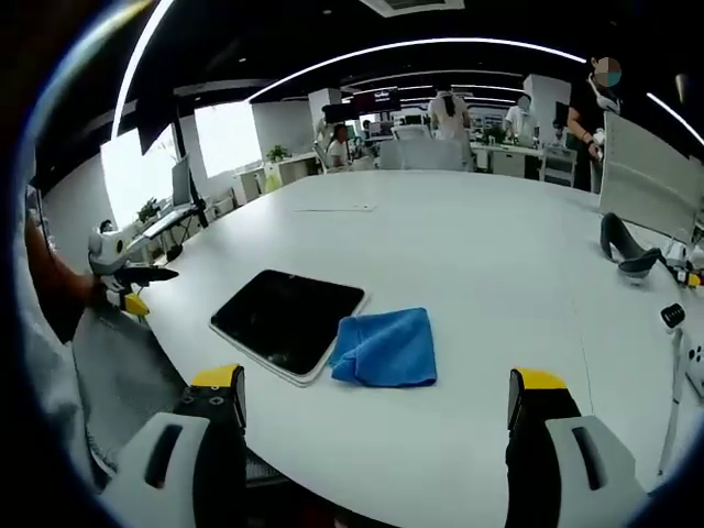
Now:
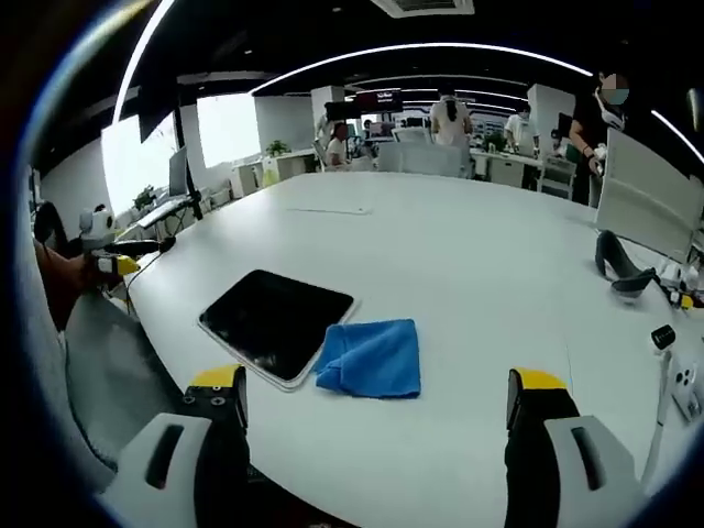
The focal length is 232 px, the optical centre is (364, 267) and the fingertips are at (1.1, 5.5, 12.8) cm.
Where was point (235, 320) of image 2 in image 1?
[247, 320]
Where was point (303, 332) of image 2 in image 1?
[315, 327]
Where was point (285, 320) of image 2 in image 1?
[297, 316]
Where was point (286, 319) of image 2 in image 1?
[298, 315]
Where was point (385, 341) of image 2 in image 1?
[399, 330]
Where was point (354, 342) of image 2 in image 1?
[368, 333]
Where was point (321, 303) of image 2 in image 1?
[332, 298]
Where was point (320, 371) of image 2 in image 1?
[335, 363]
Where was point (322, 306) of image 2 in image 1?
[333, 301]
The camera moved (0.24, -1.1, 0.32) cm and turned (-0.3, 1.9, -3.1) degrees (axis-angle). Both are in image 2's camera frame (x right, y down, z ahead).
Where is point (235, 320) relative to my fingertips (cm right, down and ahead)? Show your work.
In image 1: (247, 320)
Lens distortion: too large to triangulate
Estimated depth: about 29.6 cm
Right of the camera: about -18.8 cm
Down from the camera: about 7.9 cm
Offset = (right, down, depth) - fingertips = (-18.8, 7.9, 29.6) - (1.1, 5.5, 12.8) = (-19.9, 2.4, 16.8) cm
Between the fingers? no
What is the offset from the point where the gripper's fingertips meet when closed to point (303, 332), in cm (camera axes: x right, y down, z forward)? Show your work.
In image 1: (315, 327)
Lens distortion: small
Corrected for the turn = (315, 327) rotated by (0.3, -1.9, 3.1) degrees = (304, 323)
Disparity in y = 323 - 332 = -9 px, too small to triangulate
Estimated depth: about 27.4 cm
Right of the camera: about -7.6 cm
Down from the camera: about 8.2 cm
Offset = (right, down, depth) - fingertips = (-7.6, 8.2, 27.4) - (1.1, 5.5, 12.8) = (-8.7, 2.7, 14.6) cm
Between the fingers? no
